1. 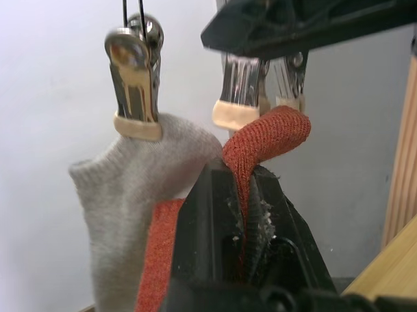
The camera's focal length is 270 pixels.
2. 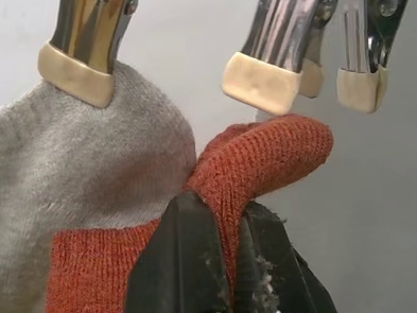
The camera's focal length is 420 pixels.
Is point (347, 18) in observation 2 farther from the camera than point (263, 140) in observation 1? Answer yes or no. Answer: yes
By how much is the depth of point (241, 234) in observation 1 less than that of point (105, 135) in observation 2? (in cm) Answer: 3.8 cm
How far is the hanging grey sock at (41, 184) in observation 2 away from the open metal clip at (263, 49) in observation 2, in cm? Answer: 6.6 cm
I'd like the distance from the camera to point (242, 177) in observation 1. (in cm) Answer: 8.0 cm
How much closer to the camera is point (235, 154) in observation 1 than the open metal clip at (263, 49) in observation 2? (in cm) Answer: 2.7 cm
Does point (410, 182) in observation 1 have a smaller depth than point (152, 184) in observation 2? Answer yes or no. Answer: no
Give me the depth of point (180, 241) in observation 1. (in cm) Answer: 6.4 cm
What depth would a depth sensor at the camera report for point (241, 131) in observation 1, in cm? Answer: 8.9 cm
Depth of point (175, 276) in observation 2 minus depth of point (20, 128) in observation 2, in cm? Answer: -3.5 cm
